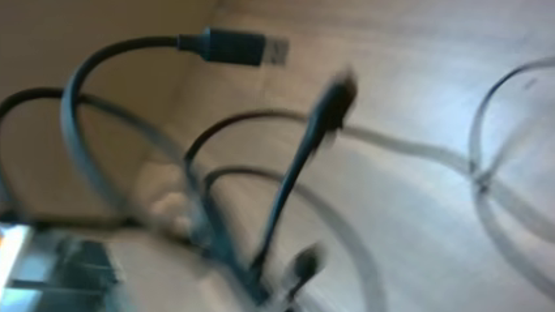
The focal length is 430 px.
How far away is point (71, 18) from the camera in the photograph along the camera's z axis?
69.1 cm

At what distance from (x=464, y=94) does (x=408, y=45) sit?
9.3 centimetres

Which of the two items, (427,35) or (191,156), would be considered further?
(191,156)

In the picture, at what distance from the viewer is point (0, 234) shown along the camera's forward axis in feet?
6.650

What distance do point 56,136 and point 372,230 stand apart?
1.940 ft

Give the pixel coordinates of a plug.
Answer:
(235,46)

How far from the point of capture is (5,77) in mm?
675

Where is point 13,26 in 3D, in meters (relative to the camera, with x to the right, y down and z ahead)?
(-0.396, -0.193, 0.658)

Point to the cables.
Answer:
(267, 212)

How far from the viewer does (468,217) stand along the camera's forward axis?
33.8 cm

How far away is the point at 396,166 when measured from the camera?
0.405 m

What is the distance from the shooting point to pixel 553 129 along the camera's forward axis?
1.023 feet

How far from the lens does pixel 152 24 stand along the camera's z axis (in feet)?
2.476

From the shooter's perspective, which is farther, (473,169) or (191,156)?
(191,156)

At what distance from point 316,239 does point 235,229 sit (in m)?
0.146

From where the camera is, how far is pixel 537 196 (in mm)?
306

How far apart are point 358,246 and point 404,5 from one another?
10.23 inches

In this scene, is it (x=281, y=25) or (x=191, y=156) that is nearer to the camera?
(x=281, y=25)

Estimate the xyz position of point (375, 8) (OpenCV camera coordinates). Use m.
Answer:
(0.113, -0.168, 0.492)
